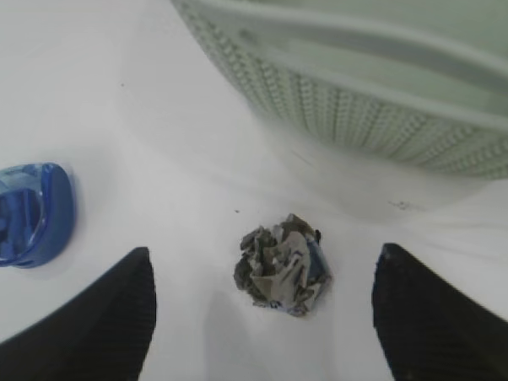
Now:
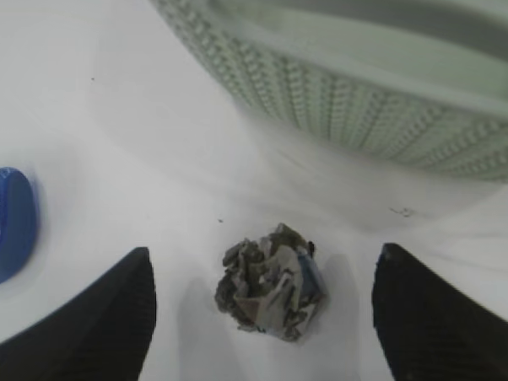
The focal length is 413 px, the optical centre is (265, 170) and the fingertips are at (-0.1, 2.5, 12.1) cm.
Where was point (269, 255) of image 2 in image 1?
[281, 240]
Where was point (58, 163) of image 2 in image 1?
[93, 159]
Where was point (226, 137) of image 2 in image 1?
[242, 138]
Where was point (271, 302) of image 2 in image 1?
[283, 279]
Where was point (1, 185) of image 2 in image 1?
[45, 178]
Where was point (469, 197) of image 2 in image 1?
[460, 193]
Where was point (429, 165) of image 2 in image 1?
[423, 163]
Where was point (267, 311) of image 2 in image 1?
[280, 287]
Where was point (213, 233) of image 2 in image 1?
[231, 222]
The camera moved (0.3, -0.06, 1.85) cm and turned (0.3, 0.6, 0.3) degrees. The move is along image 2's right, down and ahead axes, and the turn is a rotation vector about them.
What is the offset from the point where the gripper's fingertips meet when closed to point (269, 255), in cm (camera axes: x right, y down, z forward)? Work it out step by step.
In image 1: (281, 240)
Lens distortion: small
With the camera's turn undone = (281, 240) rotated by (-0.3, -0.6, -0.3) degrees = (277, 242)
Shift in y = 242 - 255 = -13 px
Pixels from centre = 242 - 170 = 72 px
Depth = (focal length * move down - pixels from centre * move ahead) / shift = (413 * (-0.06) - 72 * 1.85) / (-13) = (-24.78 - 133.2) / (-13) = -157.98 / (-13) = 12.2 cm
Right of the camera = (x - centre x) * depth / focal length = (269 - 265) * 12.2 / 413 = 0.1 cm
Down from the camera = (y - centre y) * depth / focal length = (255 - 170) * 12.2 / 413 = 2.5 cm
From the fingertips = (right, down, depth) - fingertips = (0.1, 2.5, 12.2) - (-0.1, 2.5, 12.1) = (0.2, 0.0, 0.1) cm
Between the fingers? yes
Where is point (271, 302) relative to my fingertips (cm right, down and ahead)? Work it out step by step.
In image 1: (283, 279)
Lens distortion: small
With the camera's turn undone = (283, 279) rotated by (-0.3, -0.6, -0.3) degrees = (279, 281)
Shift in y = 281 - 302 = -21 px
Pixels from centre = 281 - 170 = 111 px
Depth = (focal length * move down - pixels from centre * move ahead) / shift = (413 * (-0.06) - 111 * 1.85) / (-21) = (-24.78 - 205.35) / (-21) = -230.13 / (-21) = 11.0 cm
Right of the camera = (x - centre x) * depth / focal length = (271 - 265) * 11.0 / 413 = 0.2 cm
Down from the camera = (y - centre y) * depth / focal length = (302 - 170) * 11.0 / 413 = 3.5 cm
From the fingertips = (right, down, depth) - fingertips = (0.2, 3.5, 11.0) - (-0.1, 2.5, 12.1) = (0.3, 1.0, -1.1) cm
Between the fingers? yes
